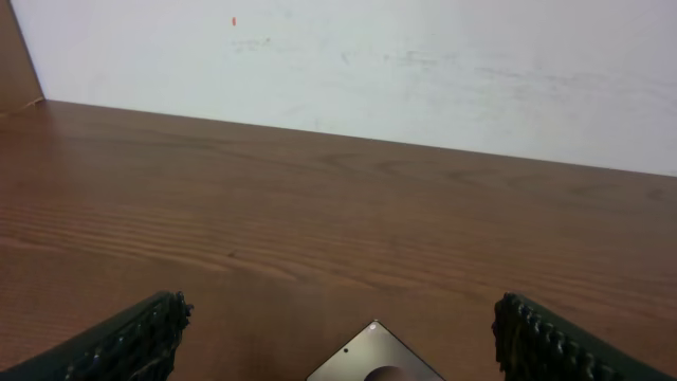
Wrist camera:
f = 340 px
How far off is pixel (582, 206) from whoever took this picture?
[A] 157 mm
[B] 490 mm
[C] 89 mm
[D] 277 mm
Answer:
B
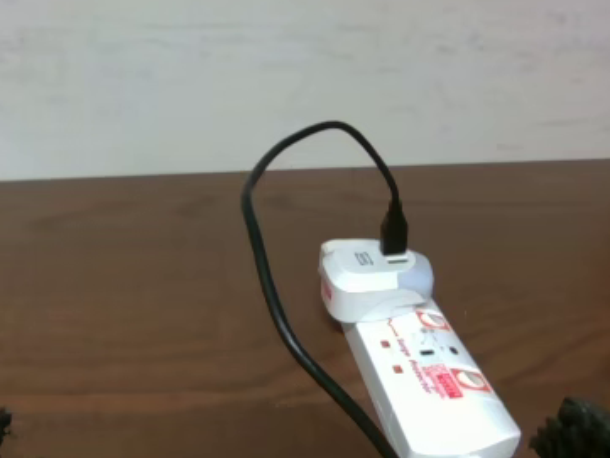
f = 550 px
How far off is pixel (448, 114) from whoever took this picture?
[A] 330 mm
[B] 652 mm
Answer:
B
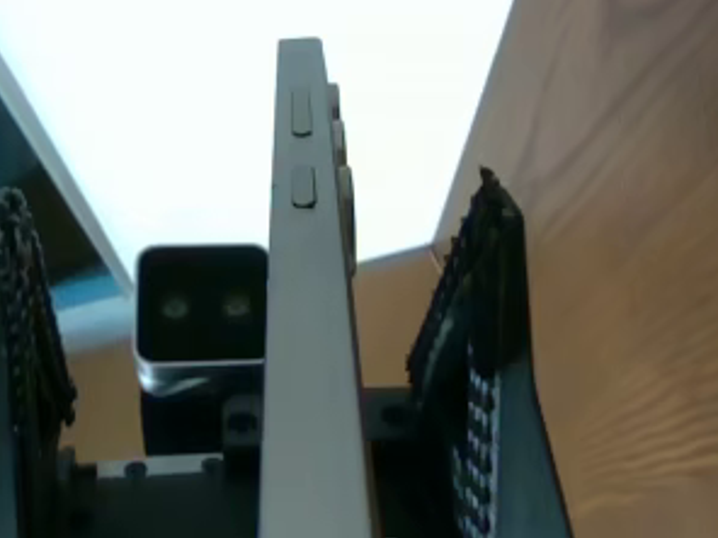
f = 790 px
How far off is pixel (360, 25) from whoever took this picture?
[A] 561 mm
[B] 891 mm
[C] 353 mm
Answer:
A
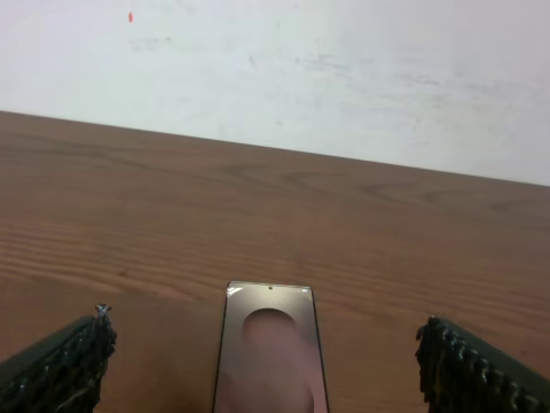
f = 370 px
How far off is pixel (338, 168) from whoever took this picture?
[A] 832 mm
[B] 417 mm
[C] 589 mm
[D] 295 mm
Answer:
C
